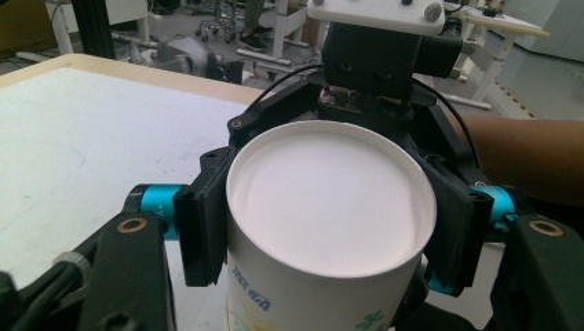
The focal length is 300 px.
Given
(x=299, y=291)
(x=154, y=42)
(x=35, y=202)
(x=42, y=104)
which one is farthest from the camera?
(x=154, y=42)

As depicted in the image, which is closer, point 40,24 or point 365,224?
point 365,224

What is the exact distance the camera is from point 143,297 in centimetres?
4.9

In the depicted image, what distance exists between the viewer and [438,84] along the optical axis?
282.1 centimetres

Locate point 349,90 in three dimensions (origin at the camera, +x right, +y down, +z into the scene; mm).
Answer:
(31, -41, 162)

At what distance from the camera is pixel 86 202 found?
0.879 ft

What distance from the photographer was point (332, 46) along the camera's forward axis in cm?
13.7

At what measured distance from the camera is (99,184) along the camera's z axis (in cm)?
28.8

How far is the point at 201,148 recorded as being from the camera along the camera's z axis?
363mm

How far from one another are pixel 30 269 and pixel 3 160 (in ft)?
0.496

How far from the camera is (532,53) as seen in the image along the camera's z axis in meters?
4.421

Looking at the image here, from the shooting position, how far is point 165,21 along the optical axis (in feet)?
10.517

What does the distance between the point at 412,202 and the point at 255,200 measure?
0.147 feet

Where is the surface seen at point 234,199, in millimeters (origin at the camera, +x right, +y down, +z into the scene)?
(-16, 9, 84)

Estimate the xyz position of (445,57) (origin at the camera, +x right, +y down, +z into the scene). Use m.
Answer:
(0.069, -0.049, 0.134)

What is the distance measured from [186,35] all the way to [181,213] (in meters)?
3.237

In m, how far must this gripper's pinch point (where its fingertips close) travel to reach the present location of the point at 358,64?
0.063

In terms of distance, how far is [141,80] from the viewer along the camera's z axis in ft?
1.686

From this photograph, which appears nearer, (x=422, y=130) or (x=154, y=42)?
(x=422, y=130)

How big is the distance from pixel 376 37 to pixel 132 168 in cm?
28.1

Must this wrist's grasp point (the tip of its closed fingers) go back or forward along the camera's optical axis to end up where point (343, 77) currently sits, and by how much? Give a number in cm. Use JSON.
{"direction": "forward", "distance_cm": 3.7}

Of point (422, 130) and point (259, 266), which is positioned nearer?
point (259, 266)

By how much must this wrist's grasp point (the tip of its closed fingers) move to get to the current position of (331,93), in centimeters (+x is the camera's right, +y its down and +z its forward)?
(1.2, -4.7, 4.9)

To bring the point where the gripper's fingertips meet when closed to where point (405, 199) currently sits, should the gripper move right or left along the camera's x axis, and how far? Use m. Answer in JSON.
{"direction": "right", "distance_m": 0.023}

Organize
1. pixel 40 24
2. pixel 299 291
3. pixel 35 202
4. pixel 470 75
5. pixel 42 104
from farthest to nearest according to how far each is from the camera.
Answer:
pixel 470 75 → pixel 40 24 → pixel 42 104 → pixel 35 202 → pixel 299 291

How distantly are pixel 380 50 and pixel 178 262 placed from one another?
208 mm

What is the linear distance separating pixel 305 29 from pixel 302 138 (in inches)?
131.35
